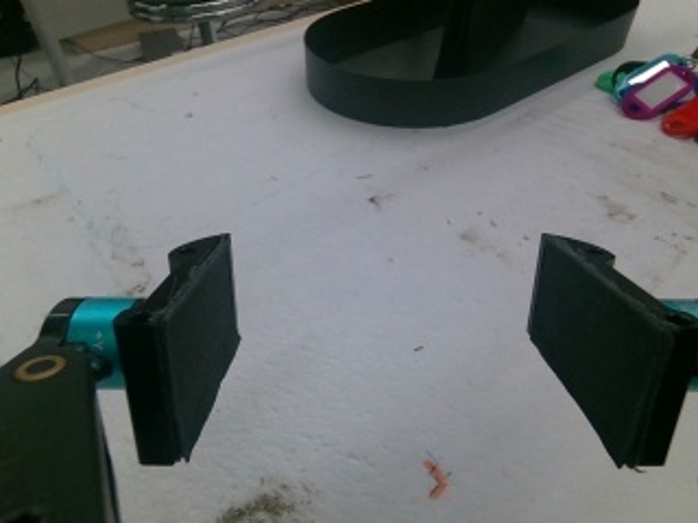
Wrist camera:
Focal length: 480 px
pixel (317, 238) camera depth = 21.9 centimeters.
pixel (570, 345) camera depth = 9.5 centimeters.
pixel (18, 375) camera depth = 6.5 centimeters.
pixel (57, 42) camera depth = 142.3 centimeters.
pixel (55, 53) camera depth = 144.0 centimeters.
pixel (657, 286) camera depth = 19.2 centimeters.
